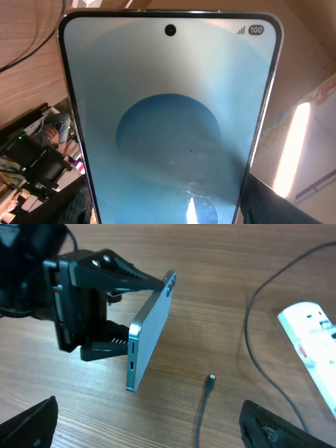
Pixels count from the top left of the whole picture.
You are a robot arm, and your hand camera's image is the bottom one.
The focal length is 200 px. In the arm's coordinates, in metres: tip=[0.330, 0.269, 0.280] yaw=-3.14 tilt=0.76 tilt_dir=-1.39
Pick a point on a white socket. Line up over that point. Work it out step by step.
White socket: at (318, 348)
Spot straight below the gripper: (175, 404)
Offset right in the image ≈ 0.221 m
Offset up in the image ≈ 0.082 m
Image right, in the arm's axes = (cos(yaw), sin(yaw)) = (cos(-3.14), sin(-3.14)) = (-1.000, -0.002)
Image up, in the arm's axes = (-sin(yaw), cos(yaw)) = (0.002, -1.000)
Move = offset right × image right + offset up × image up = 0.221 × (-1.000, -0.002) + 0.082 × (0.002, -1.000) = (-0.221, -0.082) m
New position = tip + move = (0.330, 0.269) + (-0.221, -0.082) = (0.109, 0.187) m
Length of the move = √((-0.221)² + (-0.082)²) = 0.236 m
Lined up already (within 0.02 m)? 0.236 ≥ 0.02, so no
